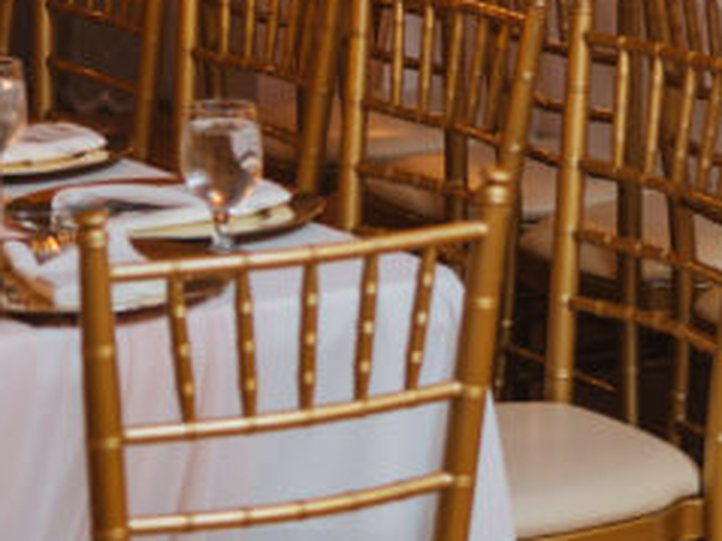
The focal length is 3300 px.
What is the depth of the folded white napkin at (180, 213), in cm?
358.0
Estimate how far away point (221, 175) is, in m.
3.403
